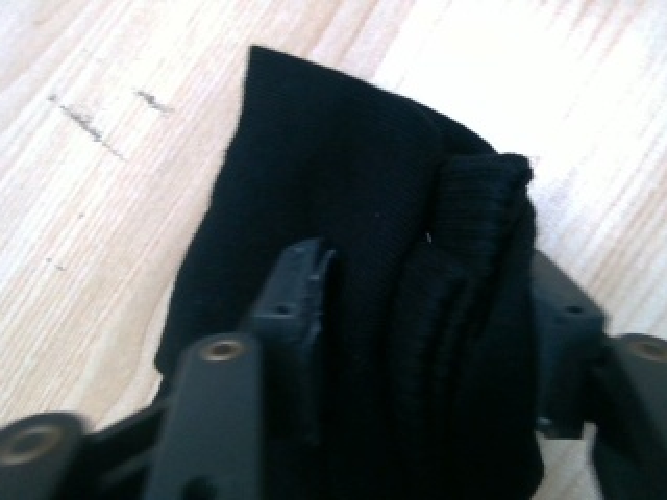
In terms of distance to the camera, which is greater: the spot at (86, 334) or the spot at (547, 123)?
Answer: spot at (86, 334)
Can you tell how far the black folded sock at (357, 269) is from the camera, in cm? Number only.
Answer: 10
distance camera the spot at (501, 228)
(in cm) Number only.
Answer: 8
